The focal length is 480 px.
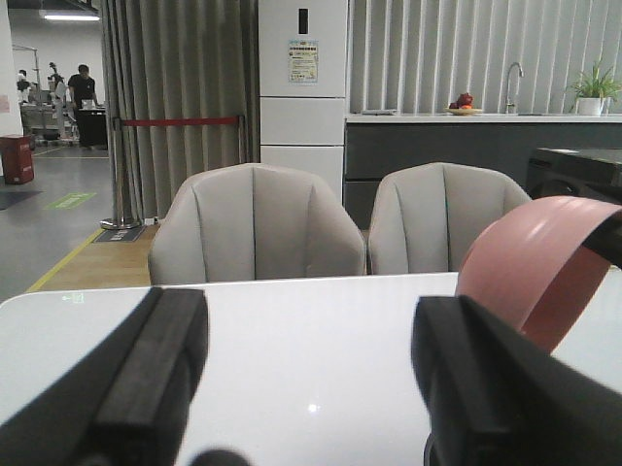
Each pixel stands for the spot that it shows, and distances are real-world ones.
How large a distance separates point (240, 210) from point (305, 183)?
0.557ft

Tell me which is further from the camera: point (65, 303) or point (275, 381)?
point (65, 303)

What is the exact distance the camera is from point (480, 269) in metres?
0.28

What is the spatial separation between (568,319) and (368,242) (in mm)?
759

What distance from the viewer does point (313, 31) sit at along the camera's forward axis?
3.00 meters

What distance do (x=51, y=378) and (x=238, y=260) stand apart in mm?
577

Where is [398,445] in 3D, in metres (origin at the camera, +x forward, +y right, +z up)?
(0.474, 0.086, -0.231)

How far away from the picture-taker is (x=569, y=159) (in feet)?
6.78

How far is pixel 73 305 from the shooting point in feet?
2.50

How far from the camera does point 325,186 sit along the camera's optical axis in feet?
3.84

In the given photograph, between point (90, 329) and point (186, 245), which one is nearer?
point (90, 329)

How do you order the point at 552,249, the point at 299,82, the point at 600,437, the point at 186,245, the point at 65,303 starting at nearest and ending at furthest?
the point at 600,437 < the point at 552,249 < the point at 65,303 < the point at 186,245 < the point at 299,82

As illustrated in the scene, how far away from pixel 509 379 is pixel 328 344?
1.971ft

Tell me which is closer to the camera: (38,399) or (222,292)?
(38,399)

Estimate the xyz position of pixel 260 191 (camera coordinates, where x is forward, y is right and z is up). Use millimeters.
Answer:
(1162, -124, 48)

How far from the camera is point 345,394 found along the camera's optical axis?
1.811 feet

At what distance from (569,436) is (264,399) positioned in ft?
1.70

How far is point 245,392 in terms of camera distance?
21.83 inches

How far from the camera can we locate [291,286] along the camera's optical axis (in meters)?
0.85

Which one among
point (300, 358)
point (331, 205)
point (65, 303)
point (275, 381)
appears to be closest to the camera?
point (275, 381)

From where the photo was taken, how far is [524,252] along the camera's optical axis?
26.0 cm

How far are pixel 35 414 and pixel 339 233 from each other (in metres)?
1.03

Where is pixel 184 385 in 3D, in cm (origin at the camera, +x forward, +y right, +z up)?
(9.1, -2.4, -3.3)
